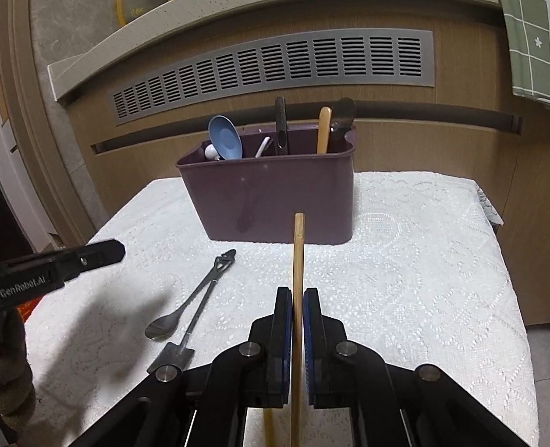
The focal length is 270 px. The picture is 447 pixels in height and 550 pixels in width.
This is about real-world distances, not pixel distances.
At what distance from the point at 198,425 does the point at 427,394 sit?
0.184 feet

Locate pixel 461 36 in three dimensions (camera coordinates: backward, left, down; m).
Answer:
(-0.221, -0.233, -0.246)

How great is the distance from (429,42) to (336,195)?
249mm

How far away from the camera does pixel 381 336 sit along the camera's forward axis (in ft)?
0.61

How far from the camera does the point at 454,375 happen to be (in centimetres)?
14.1

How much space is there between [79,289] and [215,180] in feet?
0.83

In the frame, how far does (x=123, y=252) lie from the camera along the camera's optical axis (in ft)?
0.63

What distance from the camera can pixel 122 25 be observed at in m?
0.55

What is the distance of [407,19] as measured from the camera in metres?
0.24

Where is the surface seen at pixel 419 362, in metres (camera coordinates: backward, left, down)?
(-0.159, -0.105, 0.104)

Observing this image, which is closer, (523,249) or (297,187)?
(297,187)

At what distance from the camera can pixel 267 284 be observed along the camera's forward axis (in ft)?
0.84

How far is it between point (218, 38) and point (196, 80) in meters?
0.08

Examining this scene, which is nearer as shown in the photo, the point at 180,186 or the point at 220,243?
the point at 220,243

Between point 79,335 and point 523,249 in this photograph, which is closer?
point 79,335

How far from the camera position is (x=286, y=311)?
0.325 feet

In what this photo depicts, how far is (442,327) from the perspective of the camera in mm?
176
